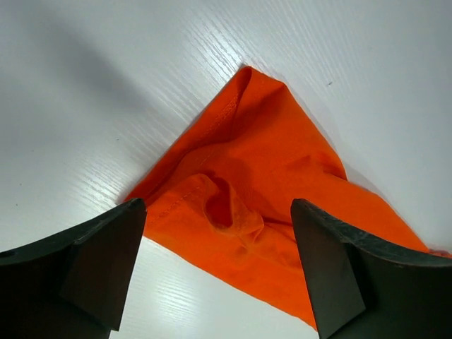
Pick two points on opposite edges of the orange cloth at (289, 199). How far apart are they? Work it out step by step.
Physical size ≈ 16.8 cm
Endpoints: (207, 271), (338, 157)
Size in pixels = √((338 - 207)² + (271 - 157)²) = 174 px
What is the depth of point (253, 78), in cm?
20.0
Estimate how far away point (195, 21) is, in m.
0.173
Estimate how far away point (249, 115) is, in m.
0.213
